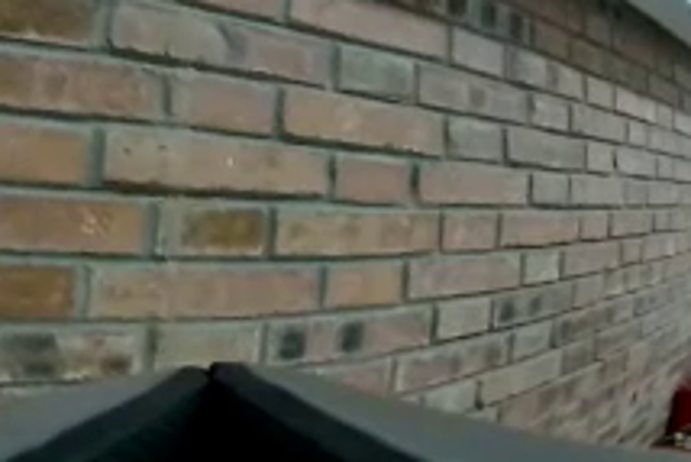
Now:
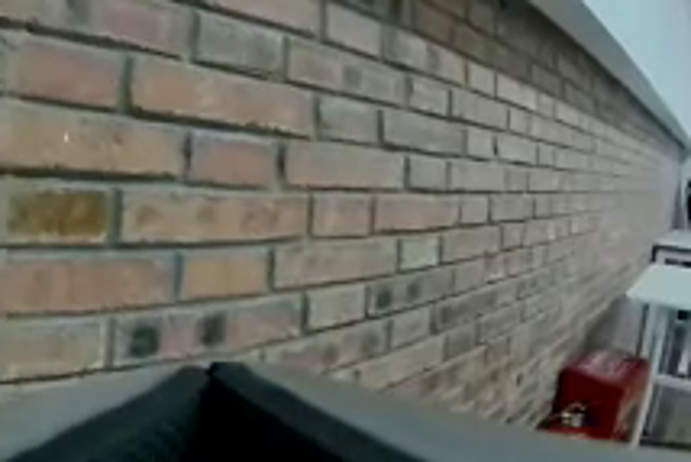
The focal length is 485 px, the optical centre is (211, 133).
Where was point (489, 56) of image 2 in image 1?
[606, 70]
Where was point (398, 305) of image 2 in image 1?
[521, 318]
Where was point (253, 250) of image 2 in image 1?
[389, 263]
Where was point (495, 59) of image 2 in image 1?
[613, 73]
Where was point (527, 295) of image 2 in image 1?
[646, 312]
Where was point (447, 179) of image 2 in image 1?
[568, 194]
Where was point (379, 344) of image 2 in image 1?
[501, 355]
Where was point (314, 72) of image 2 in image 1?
[443, 95]
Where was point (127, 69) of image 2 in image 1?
[280, 99]
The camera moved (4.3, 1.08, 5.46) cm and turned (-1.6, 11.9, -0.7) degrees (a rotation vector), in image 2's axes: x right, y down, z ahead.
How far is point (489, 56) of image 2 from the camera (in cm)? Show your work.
Same point in image 1: (606, 70)
Lens distortion: too large to triangulate
Depth by eye ~ 81.8 cm
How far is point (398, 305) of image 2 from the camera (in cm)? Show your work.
Same point in image 1: (521, 318)
Lens distortion: too large to triangulate
Depth by eye ~ 66.1 cm
